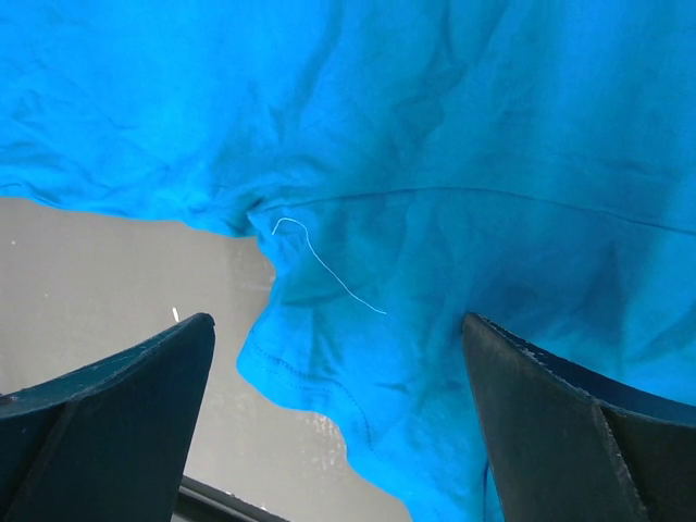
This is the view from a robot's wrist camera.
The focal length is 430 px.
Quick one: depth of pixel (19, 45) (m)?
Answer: 0.213
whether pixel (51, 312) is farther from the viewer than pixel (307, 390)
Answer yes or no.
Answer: Yes
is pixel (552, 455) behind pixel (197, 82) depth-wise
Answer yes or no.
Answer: No
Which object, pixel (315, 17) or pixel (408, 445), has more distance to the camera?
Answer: pixel (408, 445)
